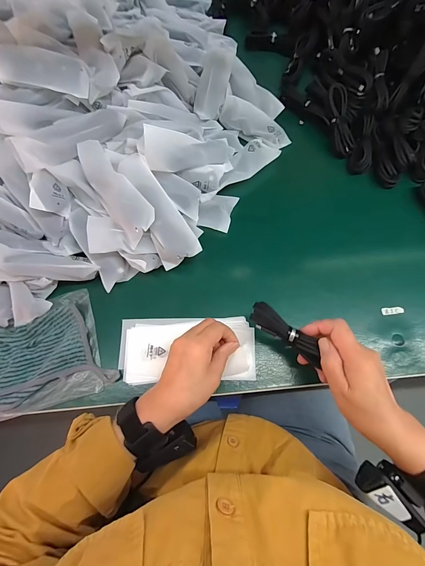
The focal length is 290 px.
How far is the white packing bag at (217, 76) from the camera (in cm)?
47.3
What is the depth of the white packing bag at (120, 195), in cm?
39.0
